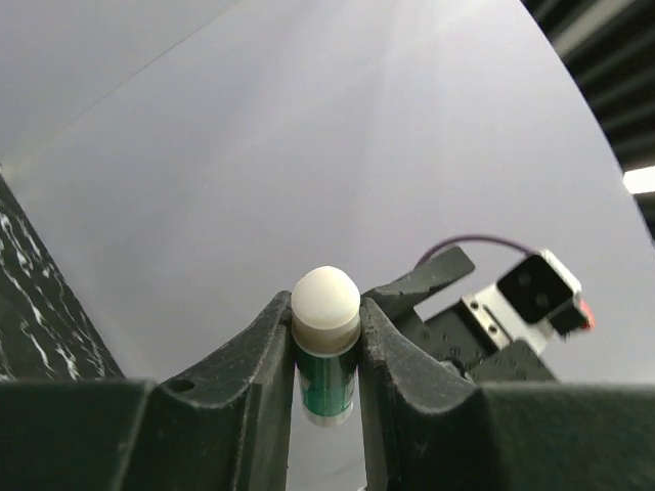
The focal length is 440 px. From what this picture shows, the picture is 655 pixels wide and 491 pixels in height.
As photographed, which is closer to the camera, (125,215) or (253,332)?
(253,332)

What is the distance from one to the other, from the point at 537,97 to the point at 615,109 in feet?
6.75

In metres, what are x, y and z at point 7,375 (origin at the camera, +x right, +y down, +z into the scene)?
(-0.429, 0.175, 0.590)

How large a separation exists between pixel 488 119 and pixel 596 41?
1.94 meters

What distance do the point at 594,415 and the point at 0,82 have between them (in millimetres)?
856

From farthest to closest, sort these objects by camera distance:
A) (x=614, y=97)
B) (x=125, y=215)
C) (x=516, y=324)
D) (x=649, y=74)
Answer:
(x=614, y=97), (x=649, y=74), (x=125, y=215), (x=516, y=324)

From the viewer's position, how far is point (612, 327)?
0.77 m

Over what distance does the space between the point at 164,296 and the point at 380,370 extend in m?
0.82

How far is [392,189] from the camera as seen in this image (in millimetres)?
779

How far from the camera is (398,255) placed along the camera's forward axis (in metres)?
0.79

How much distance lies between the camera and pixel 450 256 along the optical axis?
302 mm

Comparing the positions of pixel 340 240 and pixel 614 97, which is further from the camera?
pixel 614 97

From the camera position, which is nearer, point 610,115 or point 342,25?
point 342,25

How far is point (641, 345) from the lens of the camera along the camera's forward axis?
0.77m

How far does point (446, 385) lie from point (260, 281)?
30.11 inches

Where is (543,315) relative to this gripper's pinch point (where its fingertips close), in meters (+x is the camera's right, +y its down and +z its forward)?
(0.154, 0.031, 0.161)

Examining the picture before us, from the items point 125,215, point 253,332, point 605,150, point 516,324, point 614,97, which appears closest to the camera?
point 253,332

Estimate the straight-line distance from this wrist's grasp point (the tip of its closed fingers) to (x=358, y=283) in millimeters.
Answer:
655

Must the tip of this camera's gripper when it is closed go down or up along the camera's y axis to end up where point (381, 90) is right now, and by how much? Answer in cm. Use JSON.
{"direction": "up", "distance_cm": 29.1}

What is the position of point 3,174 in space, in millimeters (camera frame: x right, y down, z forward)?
(-609, -134, 831)

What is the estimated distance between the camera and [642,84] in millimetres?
2091

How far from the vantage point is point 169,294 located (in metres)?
0.84

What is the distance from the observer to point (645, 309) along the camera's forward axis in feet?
2.51

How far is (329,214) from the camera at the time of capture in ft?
2.62

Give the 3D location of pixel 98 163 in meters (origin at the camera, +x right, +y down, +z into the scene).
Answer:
(-0.438, -0.158, 0.849)

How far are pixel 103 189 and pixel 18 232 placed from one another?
0.522 feet

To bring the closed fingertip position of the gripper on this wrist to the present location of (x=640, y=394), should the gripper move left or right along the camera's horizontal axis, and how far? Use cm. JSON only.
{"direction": "right", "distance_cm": 2.4}
